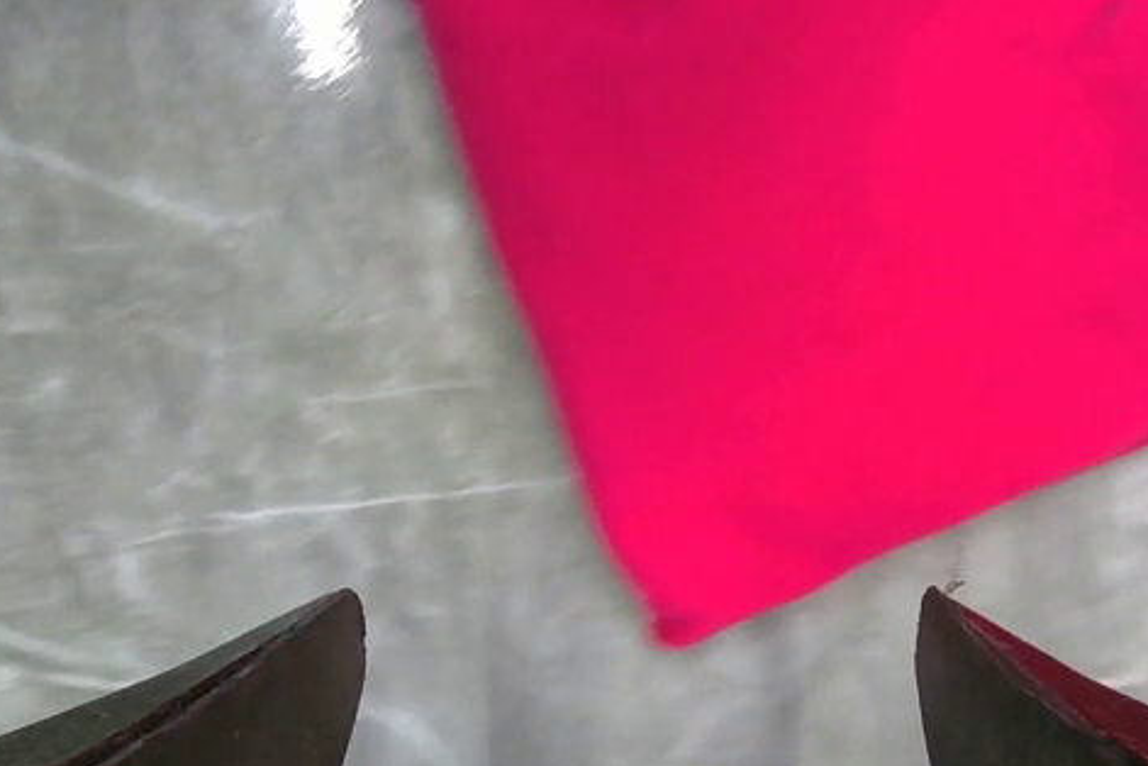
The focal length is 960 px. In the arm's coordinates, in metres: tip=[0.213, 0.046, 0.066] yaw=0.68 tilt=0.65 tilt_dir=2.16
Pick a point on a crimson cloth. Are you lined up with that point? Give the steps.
Crimson cloth: pixel (895, 223)
Where the gripper would land if it went straight down: (628, 524)
Offset right in the picture ≈ 0.055 m
Offset up in the picture ≈ 0.063 m
Picture right, in the arm's axes = (cos(yaw), sin(yaw)) = (cos(0.68), sin(0.68)) = (0.778, 0.629)
Picture up, in the arm's axes = (-sin(yaw), cos(yaw)) = (-0.629, 0.778)
Move = offset right * picture right + offset up * picture up = 0.055 * (0.778, 0.629) + 0.063 * (-0.629, 0.778) = (0.003, 0.084) m
Goal = tip + move = (0.213, 0.046) + (0.003, 0.084) = (0.216, 0.130) m
Distance to move = sqrt(0.003^2 + 0.084^2) = 0.084 m
Lined up (within 0.02 m)? 0.084 >= 0.02, so no
